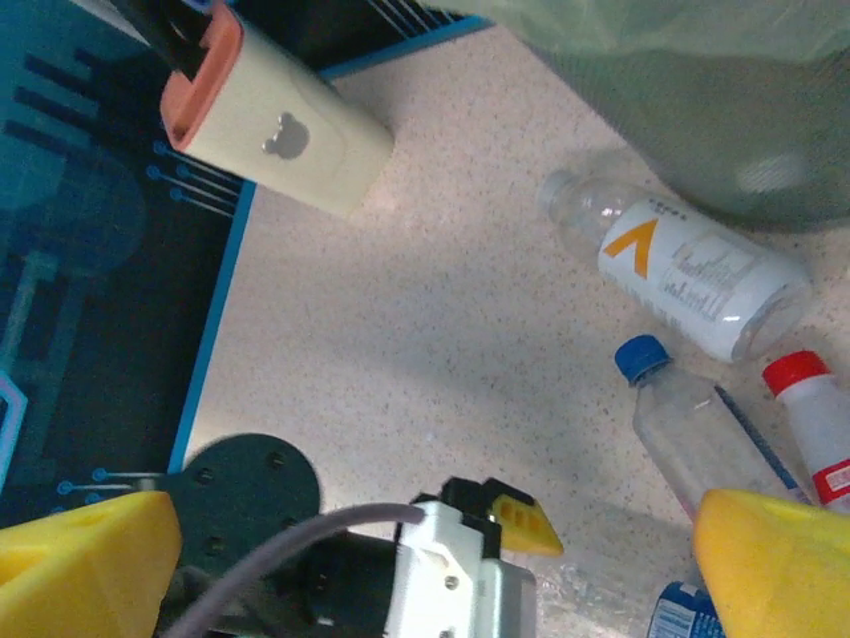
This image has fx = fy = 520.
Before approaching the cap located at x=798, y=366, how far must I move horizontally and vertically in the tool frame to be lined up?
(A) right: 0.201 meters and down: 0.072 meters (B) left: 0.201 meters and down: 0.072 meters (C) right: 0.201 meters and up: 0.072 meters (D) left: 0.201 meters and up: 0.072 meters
(A)
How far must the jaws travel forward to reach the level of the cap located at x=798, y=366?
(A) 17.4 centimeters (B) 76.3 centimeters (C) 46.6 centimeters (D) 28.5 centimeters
(A)
